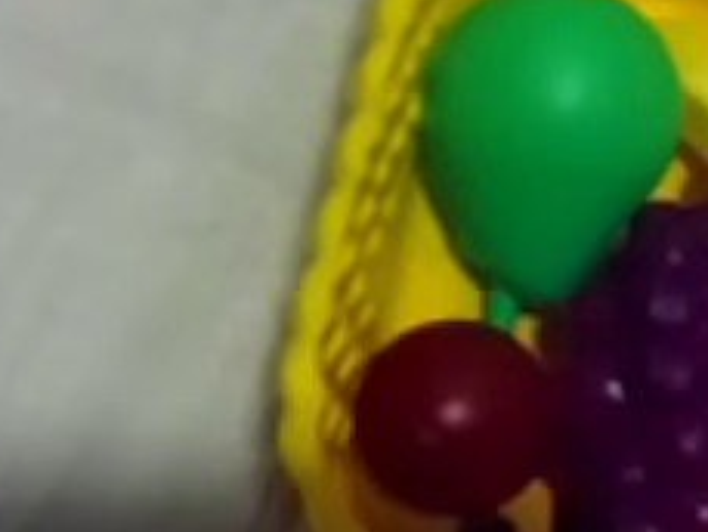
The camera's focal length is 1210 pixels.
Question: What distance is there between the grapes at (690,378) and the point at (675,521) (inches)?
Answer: approx 1.3 inches

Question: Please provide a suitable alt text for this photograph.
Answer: A slightly blurred close-up of colourful toy fruit in a basket resting on a pale surface.

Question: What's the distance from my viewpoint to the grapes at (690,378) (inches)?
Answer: Maybe 10.3 inches.

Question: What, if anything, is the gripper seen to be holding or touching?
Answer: No gripper is clearly visible in the picture, so it is not seen to be holding or touching anything.

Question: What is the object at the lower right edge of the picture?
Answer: It is a bunch of dark purple toy grapes.

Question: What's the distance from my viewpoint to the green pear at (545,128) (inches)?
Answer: The depth is 10.7 inches.

